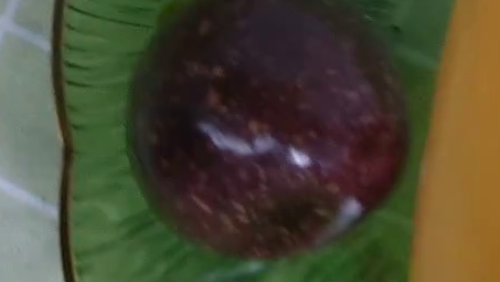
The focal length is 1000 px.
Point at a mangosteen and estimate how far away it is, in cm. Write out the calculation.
Position in the image: (266, 124)
Edges: (129, 131), (404, 101)
Size in the image = √((404 - 129)² + (131 - 101)²) = 277 px
Real size ≈ 5.9 cm
Distance = focal length × real size / size in the image = 1000 × 5.9 / 277 = 21.3 cm
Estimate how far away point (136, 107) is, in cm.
21.9
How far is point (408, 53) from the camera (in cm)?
26.2
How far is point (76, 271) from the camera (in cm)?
23.6
